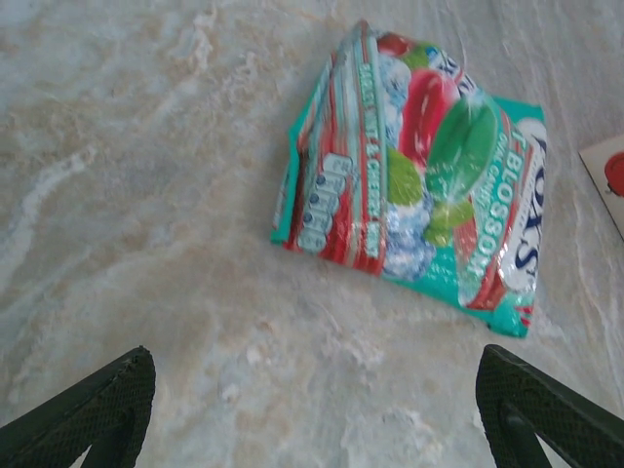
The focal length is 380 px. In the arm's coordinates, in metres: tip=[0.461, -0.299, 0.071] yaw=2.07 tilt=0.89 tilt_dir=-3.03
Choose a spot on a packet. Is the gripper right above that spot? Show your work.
Packet: pixel (412, 185)
Spot straight below the gripper: (249, 367)
Error right in the image ≈ 0.060 m
Error up in the image ≈ 0.073 m
Image right, in the arm's axes = (cos(yaw), sin(yaw)) = (cos(2.07), sin(2.07)) = (-0.479, 0.878)
Image up, in the arm's axes = (-sin(yaw), cos(yaw)) = (-0.878, -0.479)
Move = error right * image right + error up * image up = 0.060 * (-0.479, 0.878) + 0.073 * (-0.878, -0.479) = (-0.093, 0.018) m
Target = tip + move = (0.461, -0.299) + (-0.093, 0.018) = (0.368, -0.281) m
Length of the move = sqrt((-0.093)^2 + 0.018^2) = 0.095 m
Lined up (within 0.02 m)? 0.095 >= 0.02, so no
